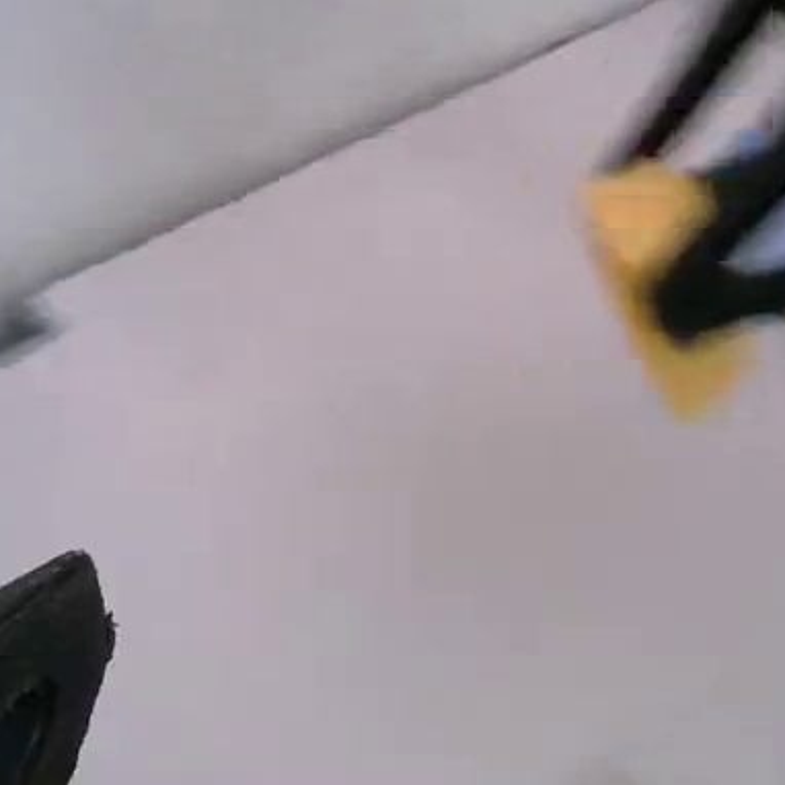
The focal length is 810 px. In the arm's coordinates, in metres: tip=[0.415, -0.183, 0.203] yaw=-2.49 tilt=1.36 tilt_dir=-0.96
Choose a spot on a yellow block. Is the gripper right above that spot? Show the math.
Yellow block: at (644, 210)
Going straight down, the gripper lands: below the image
Error right in the image ≈ 0.030 m
Error up in the image ≈ 0.088 m
Image right, in the arm's axes = (cos(yaw), sin(yaw)) = (cos(-2.49), sin(-2.49)) = (-0.795, -0.606)
Image up, in the arm's axes = (-sin(yaw), cos(yaw)) = (0.606, -0.795)
Move = error right × image right + error up × image up = 0.030 × (-0.795, -0.606) + 0.088 × (0.606, -0.795) = (0.029, -0.088) m
Goal = tip + move = (0.415, -0.183) + (0.029, -0.088) = (0.444, -0.271) m
Distance to move = √(0.029² + (-0.088)²) = 0.093 m
Lined up (within 0.02 m)? 0.093 ≥ 0.02, so no
